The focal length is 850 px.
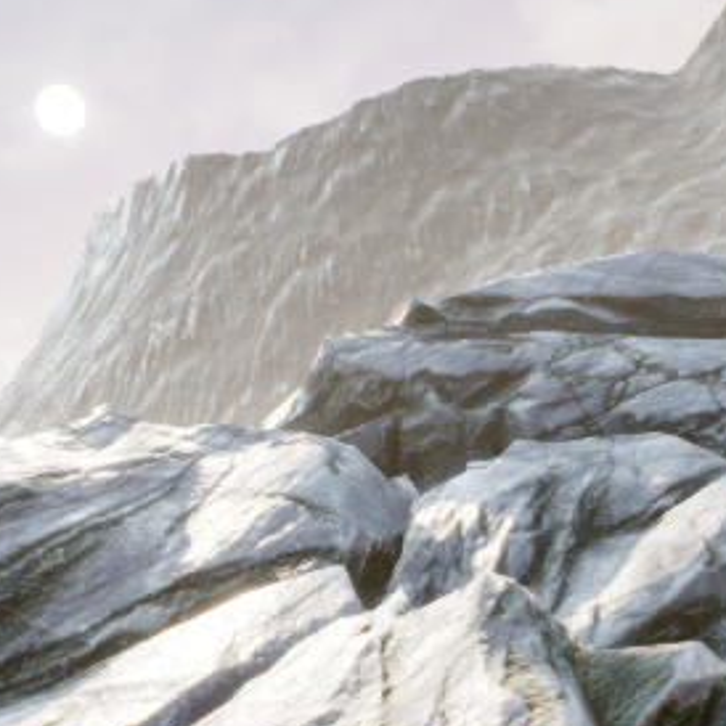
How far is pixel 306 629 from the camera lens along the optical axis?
8.96 meters

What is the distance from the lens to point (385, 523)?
13.7 meters

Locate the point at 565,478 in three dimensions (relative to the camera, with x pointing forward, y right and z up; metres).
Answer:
(14.02, 3.33, -1.99)

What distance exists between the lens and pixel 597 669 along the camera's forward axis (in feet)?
21.6

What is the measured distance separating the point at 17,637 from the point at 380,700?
7.63 metres

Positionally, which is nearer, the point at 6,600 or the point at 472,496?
the point at 6,600

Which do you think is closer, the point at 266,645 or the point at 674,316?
the point at 266,645

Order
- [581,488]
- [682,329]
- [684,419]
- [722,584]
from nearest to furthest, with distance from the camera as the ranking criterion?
[722,584] < [581,488] < [684,419] < [682,329]

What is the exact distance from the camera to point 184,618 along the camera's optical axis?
1109 cm

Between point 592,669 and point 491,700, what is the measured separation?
6.81ft

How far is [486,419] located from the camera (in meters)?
18.9

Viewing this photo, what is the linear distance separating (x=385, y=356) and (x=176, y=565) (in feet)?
34.0

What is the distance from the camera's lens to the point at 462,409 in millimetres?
19903

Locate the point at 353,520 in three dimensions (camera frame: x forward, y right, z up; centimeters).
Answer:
(1249, -16, -242)

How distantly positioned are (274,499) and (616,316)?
39.1 feet

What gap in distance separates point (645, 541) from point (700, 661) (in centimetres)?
573

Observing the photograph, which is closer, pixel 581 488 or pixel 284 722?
pixel 284 722

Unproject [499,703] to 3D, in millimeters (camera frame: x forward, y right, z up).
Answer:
(4872, 796, -2027)

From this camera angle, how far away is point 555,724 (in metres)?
4.70

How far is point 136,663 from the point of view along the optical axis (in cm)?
946

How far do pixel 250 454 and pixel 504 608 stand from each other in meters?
10.5

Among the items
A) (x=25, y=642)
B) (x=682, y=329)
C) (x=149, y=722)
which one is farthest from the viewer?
(x=682, y=329)

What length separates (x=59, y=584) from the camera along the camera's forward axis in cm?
1238
